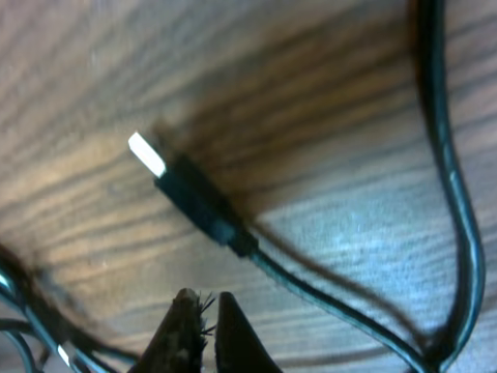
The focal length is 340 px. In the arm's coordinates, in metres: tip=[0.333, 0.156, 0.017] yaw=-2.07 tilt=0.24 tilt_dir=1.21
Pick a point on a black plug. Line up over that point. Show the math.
Black plug: at (195, 202)
Spot straight below the gripper: (230, 254)
Error right in the picture ≈ -0.011 m
Error up in the picture ≈ 0.022 m
Picture right, in the arm's axes = (cos(yaw), sin(yaw)) = (cos(-2.07), sin(-2.07)) = (-0.479, -0.878)
Picture up, in the arm's axes = (-sin(yaw), cos(yaw)) = (0.878, -0.479)
Move = error right × picture right + error up × picture up = -0.011 × (-0.479, -0.878) + 0.022 × (0.878, -0.479) = (0.025, -0.001) m
Target = tip + move = (0.333, 0.156) + (0.025, -0.001) = (0.358, 0.155) m
Distance to move = √(0.025² + (-0.001)²) = 0.025 m
Lined up before the move (within 0.02 m)? 0.025 ≥ 0.02, so no
